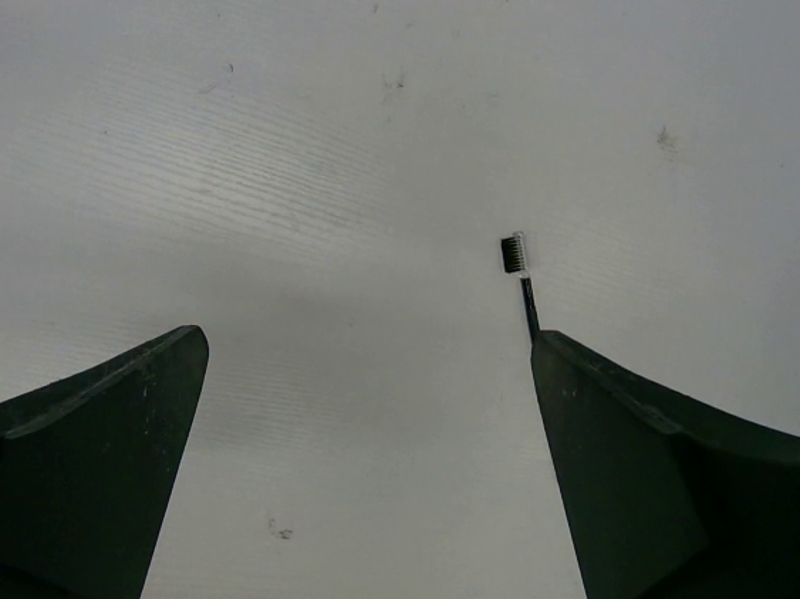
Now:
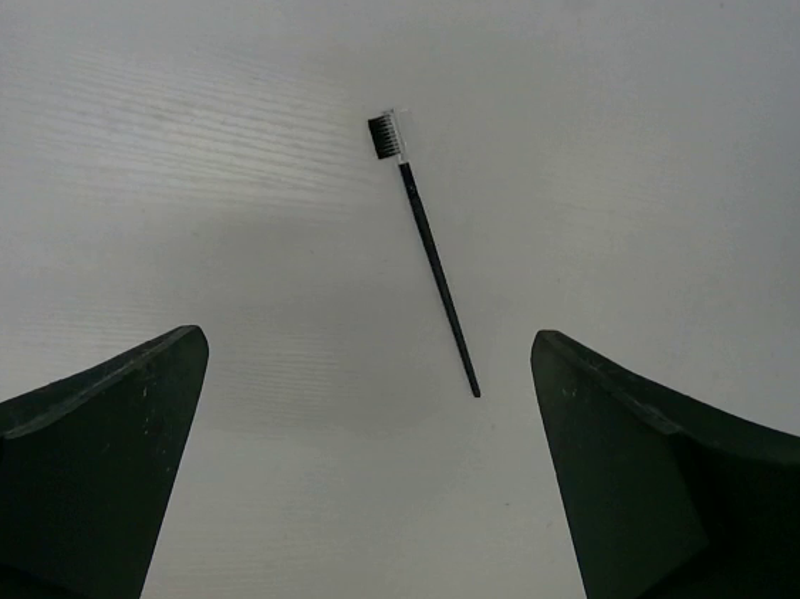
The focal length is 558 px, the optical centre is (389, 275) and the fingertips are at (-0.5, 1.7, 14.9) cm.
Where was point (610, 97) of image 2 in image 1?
[691, 231]
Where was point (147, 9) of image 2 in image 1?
[339, 133]
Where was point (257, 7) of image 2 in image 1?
[425, 140]
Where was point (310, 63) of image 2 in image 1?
[461, 189]
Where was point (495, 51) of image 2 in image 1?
[605, 190]
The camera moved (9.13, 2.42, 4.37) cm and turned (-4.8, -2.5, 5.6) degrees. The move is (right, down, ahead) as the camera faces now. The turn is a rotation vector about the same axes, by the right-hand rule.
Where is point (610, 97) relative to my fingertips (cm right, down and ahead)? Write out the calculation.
Same point in image 1: (691, 231)
Lens distortion: small
Without the rotation = (691, 231) rotated by (4.8, 2.5, -5.6) degrees = (719, 150)
Shift in x = 719 − 610 = 109 px
Pixels from centre = 719 − 389 = 330 px
Depth = (focal length × move right − pixels from centre × move ahead) ÷ shift = (558 × 9.13 − 330 × 4.37) ÷ 109 = (5094.54 − 1442.1) ÷ 109 = 3652.44 ÷ 109 = 33.5 cm
Right of the camera ≈ 13.4 cm
Down from the camera ≈ -10.8 cm
From the fingertips = (right, down, depth) − fingertips = (13.4, -10.8, 33.5) − (-0.5, 1.7, 14.9) = (13.9, -12.5, 18.6) cm
Between the fingers? no
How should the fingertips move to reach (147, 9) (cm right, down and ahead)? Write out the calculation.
Same point in image 1: (339, 133)
Lens distortion: small
Without the rotation = (339, 133) rotated by (4.8, 2.5, -5.6) degrees = (346, 87)
Shift in x = 346 − 147 = 199 px
Pixels from centre = 346 − 389 = -43 px
Depth = (focal length × move right − pixels from centre × move ahead) ÷ shift = (558 × 9.13 − (-43) × 4.37) ÷ 199 = (5094.54 − (-187.91)) ÷ 199 = 5282.45 ÷ 199 = 26.5 cm
Right of the camera ≈ -11.7 cm
Down from the camera ≈ -12.9 cm
From the fingertips = (right, down, depth) − fingertips = (-11.7, -12.9, 26.5) − (-0.5, 1.7, 14.9) = (-11.2, -14.6, 11.6) cm
Between the fingers? no
